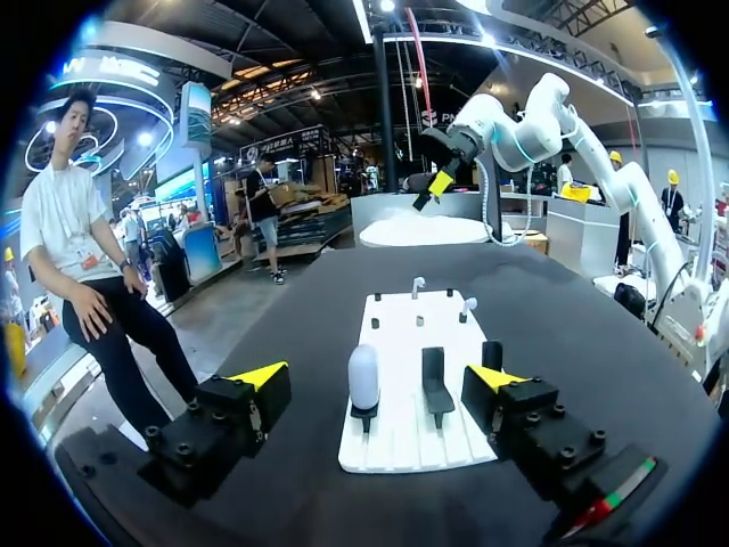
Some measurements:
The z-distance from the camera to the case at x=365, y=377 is 16.9 cm.
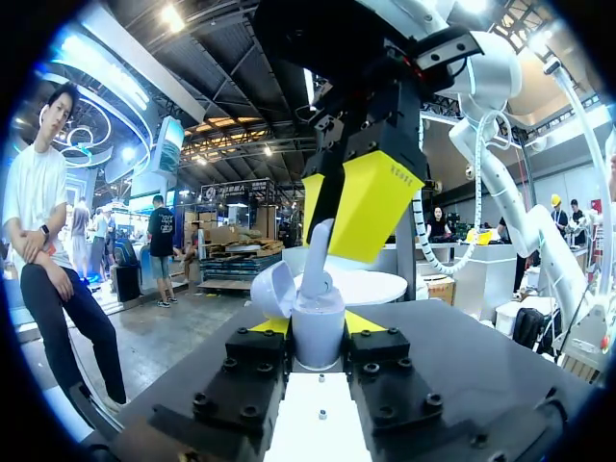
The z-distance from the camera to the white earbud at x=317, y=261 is 7.9 cm.
